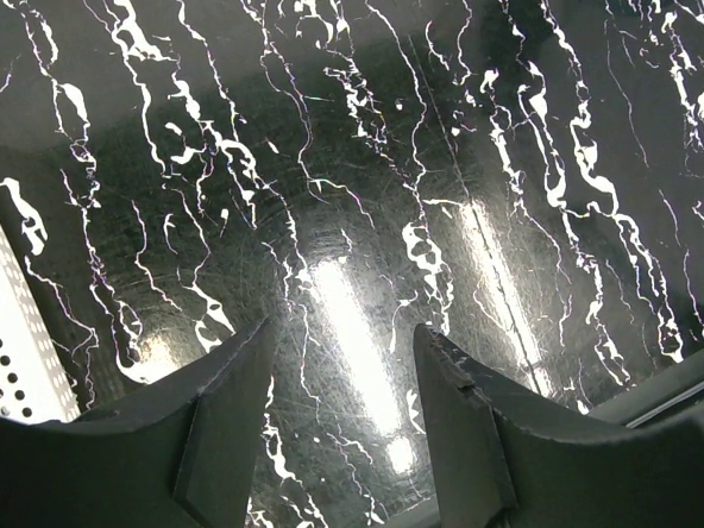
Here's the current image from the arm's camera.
Give the 3D distance separating point (659, 403) and point (137, 364). -> 43.2 centimeters
Could you estimate how far point (659, 403) is from the camera? -> 40.5 centimeters
Seen from the camera, which is farther off, point (680, 16) or point (75, 107)? -> Point (680, 16)
Report the point-to-point distance between point (680, 16) and point (75, 107). -> 50.8 centimeters
